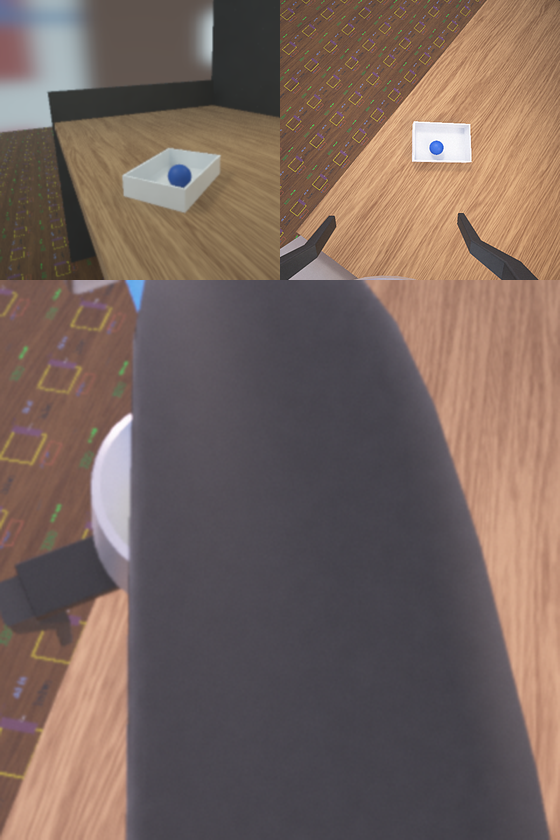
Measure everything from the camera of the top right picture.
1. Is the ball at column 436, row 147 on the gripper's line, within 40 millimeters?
No
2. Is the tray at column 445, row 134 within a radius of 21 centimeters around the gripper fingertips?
No
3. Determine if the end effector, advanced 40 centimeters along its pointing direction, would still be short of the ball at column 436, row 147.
No
